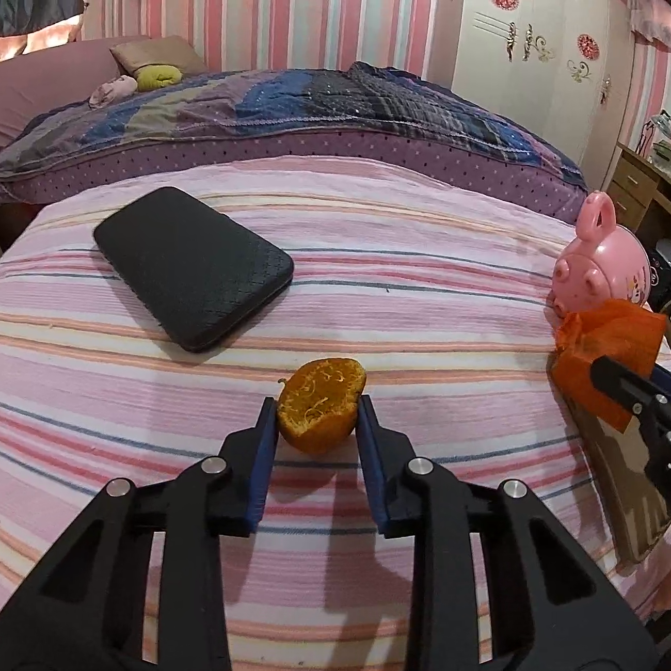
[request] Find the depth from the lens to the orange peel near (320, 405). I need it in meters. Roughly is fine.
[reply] about 0.11 meters
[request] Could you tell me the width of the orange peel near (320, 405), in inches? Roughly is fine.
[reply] about 1 inch
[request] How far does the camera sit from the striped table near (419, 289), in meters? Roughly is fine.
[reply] about 0.18 meters
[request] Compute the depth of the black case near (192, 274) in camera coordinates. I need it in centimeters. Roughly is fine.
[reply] about 17 centimeters
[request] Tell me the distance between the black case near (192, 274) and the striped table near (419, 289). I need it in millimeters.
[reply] about 132 millimeters
